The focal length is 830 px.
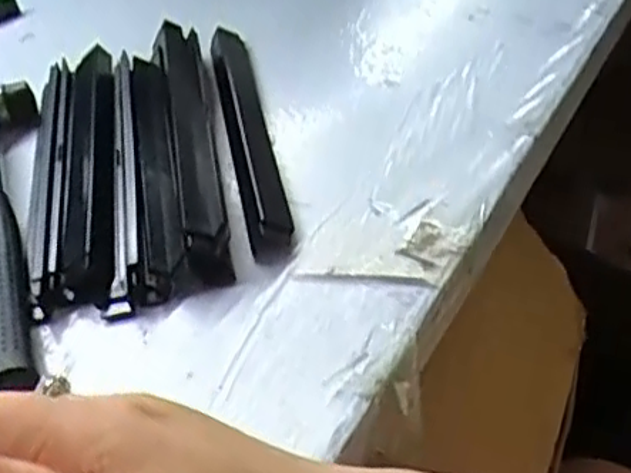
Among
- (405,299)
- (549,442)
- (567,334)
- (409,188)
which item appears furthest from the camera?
(549,442)

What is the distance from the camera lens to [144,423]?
0.218 meters

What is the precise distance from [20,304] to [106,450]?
0.182 metres

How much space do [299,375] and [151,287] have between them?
0.286ft

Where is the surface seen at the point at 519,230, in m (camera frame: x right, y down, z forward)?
(0.140, -0.004, 0.566)

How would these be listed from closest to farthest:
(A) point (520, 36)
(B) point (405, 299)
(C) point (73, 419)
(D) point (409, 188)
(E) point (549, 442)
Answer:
(C) point (73, 419), (B) point (405, 299), (D) point (409, 188), (A) point (520, 36), (E) point (549, 442)

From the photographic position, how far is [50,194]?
0.433 m

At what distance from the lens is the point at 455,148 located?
0.470 meters

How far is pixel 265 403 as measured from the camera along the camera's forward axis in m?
0.337

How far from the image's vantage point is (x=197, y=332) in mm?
368

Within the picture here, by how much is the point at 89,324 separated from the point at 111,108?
0.158 m

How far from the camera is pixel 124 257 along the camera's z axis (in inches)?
15.22

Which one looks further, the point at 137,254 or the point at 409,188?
the point at 409,188

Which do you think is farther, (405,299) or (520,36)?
(520,36)

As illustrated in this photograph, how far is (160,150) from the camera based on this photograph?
17.67 inches

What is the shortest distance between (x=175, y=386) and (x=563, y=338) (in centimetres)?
35.5

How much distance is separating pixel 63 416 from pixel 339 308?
0.173m

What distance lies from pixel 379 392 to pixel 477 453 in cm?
46.2

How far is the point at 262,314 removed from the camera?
371mm

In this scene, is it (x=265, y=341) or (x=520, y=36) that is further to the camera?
(x=520, y=36)

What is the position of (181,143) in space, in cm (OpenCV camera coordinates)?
(-7.2, -5.0, 44.7)

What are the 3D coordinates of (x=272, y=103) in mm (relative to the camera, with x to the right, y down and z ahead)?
(-42, -130, 809)

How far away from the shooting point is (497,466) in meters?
0.762
